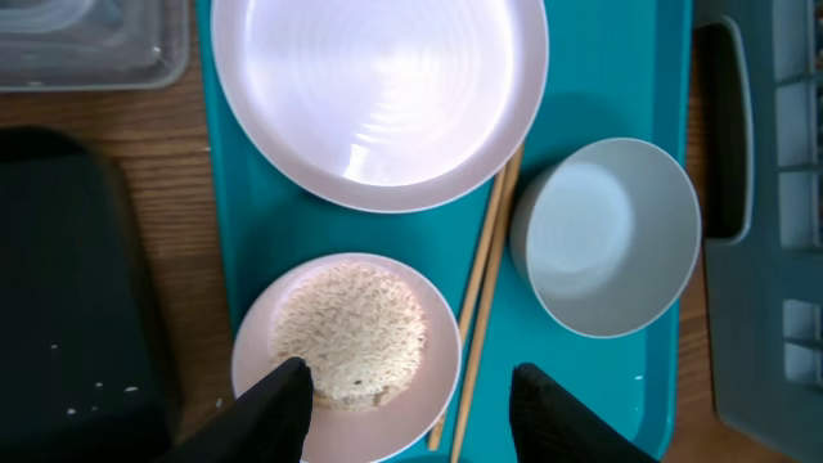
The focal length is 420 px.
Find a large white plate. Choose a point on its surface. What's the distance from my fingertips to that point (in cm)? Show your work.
Where the fingertips would meet: pixel (408, 380), depth ≈ 9.5 cm
Large white plate: pixel (383, 89), depth ≈ 24.6 cm
Ahead = object depth − fingertip depth = 24.6 − 9.5 = 15.1 cm
Right of the fingertips ≈ -1.6 cm
Down from the fingertips ≈ -11.8 cm
Straight-line distance = √(ahead² + right² + down²) = √(15.1² + (-1.6)² + (-11.8)²) = 19.2 cm
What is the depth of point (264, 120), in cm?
22.8
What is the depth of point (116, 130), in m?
0.224
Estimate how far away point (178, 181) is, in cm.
23.4
